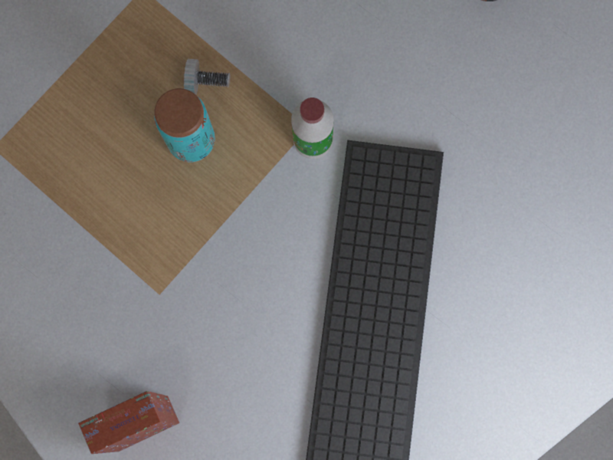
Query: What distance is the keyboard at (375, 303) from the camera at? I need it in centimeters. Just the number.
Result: 141
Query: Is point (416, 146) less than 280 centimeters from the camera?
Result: yes
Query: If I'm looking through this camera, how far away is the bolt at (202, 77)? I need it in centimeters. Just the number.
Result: 145
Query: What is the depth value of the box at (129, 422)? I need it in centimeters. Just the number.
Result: 123
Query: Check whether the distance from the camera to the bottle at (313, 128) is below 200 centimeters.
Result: yes
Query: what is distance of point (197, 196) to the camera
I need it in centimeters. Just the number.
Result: 145
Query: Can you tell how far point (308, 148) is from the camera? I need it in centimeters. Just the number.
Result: 140
